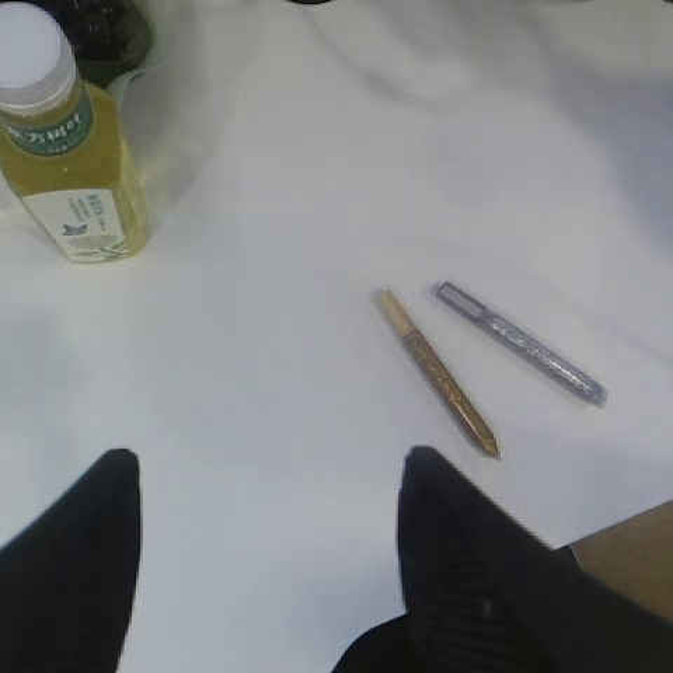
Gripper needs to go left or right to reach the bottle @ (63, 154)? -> left
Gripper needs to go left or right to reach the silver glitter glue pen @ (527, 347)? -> right
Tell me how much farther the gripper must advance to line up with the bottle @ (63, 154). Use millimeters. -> roughly 224 mm
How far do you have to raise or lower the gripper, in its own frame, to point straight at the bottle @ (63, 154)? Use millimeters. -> 26 mm up
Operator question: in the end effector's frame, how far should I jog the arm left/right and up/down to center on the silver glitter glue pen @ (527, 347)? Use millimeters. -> 174 mm right; 113 mm down
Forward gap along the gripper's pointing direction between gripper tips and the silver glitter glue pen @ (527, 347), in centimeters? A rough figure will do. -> roughly 32 cm
